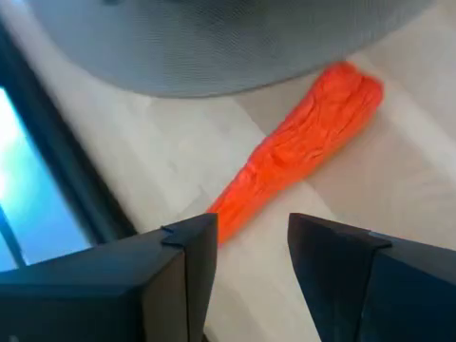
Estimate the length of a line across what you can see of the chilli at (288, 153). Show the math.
Actual span ~ 2.8 cm
Endpoints: (269, 136), (311, 173)
Apparent span = sqrt((311 - 269)**2 + (173 - 136)**2) = 56 px
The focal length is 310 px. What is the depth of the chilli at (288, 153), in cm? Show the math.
Distance = focal length * actual span / apparent span = 310 * 2.8 / 56 = 15.5 cm
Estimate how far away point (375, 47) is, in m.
0.14
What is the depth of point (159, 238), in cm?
6.9
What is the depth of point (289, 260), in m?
0.16
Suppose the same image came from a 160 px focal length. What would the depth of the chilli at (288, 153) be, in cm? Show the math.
Distance = focal length * actual span / apparent span = 160 * 2.8 / 56 = 8.0 cm
